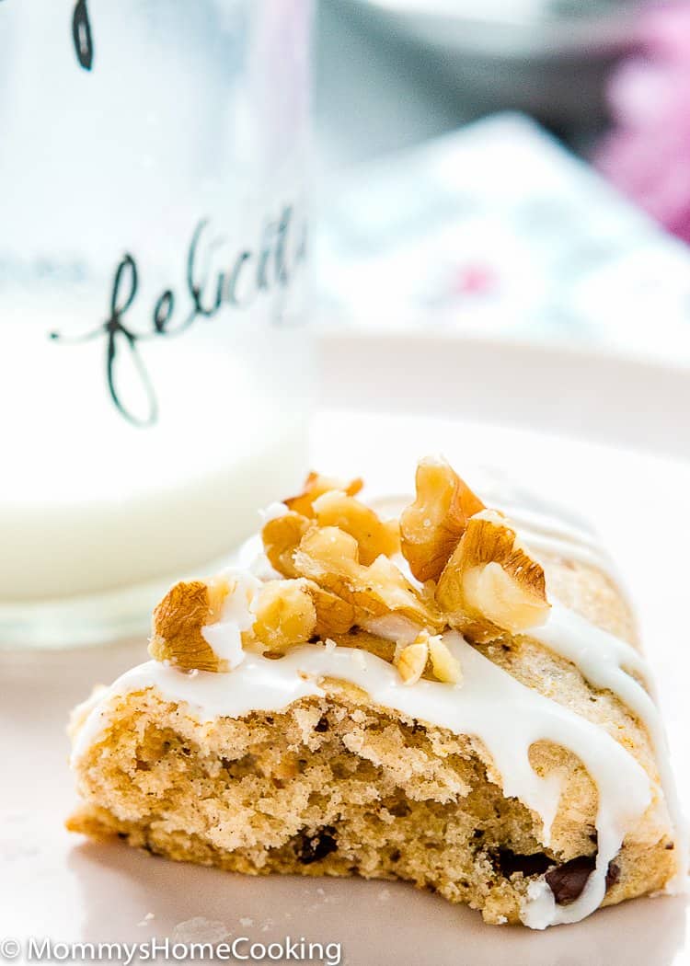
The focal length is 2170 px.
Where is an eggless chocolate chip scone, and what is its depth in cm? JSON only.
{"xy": [396, 715], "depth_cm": 27.1}
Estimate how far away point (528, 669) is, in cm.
28.0
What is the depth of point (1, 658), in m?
0.330
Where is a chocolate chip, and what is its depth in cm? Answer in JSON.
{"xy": [577, 878], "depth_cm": 27.4}
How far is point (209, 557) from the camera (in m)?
0.343
